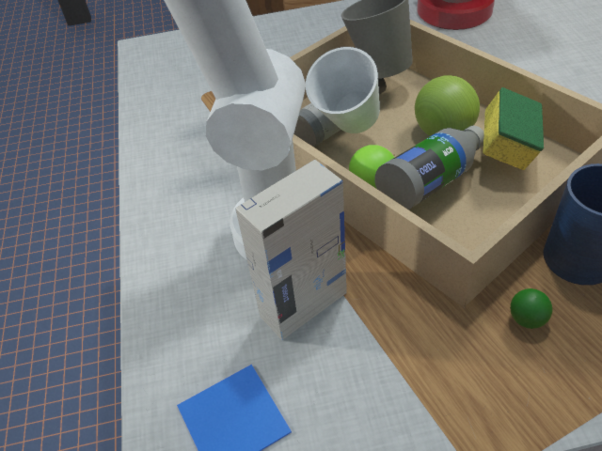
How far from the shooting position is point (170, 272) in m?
0.694

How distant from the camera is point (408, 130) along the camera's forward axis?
0.824m

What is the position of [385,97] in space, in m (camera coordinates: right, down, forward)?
(0.123, -0.187, 0.877)

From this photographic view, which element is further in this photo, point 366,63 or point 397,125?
point 397,125

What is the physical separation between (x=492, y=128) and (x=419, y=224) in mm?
189

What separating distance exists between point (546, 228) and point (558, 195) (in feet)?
0.171

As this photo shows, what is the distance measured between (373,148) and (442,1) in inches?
16.20

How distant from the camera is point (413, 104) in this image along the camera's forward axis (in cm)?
86.0

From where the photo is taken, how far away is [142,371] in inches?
24.04

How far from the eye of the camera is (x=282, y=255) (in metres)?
0.533

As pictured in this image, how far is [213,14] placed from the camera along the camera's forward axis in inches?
18.95

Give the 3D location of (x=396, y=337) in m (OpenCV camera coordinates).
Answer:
(0.097, 0.115, 0.614)

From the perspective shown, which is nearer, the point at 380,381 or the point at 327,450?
the point at 327,450

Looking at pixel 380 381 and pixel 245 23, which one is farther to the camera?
pixel 380 381

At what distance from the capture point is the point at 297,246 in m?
0.541

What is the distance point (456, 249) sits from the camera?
589 millimetres

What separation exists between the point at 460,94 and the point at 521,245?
20.8 cm

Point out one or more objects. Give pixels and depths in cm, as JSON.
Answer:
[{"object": "cup", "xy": [382, 33], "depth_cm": 78.0}, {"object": "box", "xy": [295, 246], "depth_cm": 53.9}, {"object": "tile", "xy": [234, 415], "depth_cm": 56.8}, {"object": "sponge", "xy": [514, 129], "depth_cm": 69.8}]
